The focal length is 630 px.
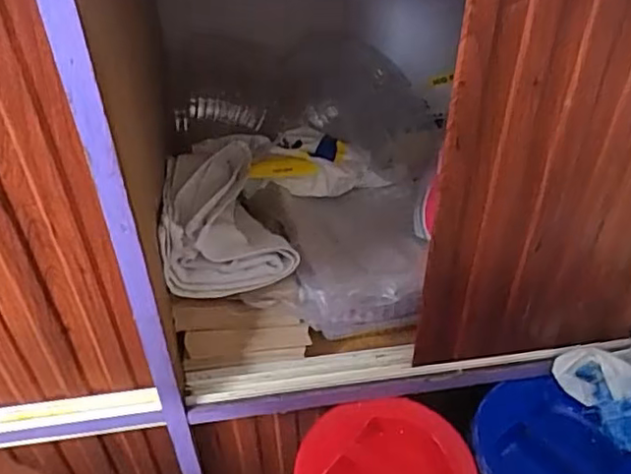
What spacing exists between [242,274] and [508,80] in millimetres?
276

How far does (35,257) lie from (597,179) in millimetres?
432

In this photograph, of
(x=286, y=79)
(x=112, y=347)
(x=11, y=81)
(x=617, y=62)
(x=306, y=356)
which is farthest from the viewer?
(x=286, y=79)

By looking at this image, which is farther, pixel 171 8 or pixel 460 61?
pixel 171 8

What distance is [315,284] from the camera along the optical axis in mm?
571

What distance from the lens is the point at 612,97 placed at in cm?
43.8

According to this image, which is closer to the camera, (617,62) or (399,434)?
(617,62)

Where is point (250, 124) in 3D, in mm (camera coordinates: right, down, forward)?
(-74, -128, 713)

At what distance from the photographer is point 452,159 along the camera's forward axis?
453 mm

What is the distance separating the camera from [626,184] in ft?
1.624

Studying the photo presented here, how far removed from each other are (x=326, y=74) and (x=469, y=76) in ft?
1.393

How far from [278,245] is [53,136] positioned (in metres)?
0.218

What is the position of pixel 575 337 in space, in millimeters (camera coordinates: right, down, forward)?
(256, 99, 618)

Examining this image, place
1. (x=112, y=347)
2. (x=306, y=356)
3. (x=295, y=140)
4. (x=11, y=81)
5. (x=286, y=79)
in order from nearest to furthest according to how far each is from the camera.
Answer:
1. (x=11, y=81)
2. (x=112, y=347)
3. (x=306, y=356)
4. (x=295, y=140)
5. (x=286, y=79)

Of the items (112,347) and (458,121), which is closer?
(458,121)

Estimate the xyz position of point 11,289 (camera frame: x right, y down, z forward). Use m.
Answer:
(-0.235, 0.041, 0.485)

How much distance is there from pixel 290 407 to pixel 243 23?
42.0cm

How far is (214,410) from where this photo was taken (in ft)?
1.930

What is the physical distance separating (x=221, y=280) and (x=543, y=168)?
282 millimetres

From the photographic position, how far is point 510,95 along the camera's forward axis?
16.57 inches

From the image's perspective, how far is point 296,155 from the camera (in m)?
0.659

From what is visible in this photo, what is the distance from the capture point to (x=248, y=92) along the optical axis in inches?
32.74

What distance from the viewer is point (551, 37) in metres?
0.399
